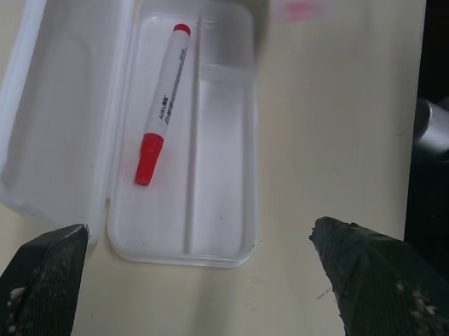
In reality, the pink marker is 14 mm wide.
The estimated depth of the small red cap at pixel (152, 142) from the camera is 208 mm.
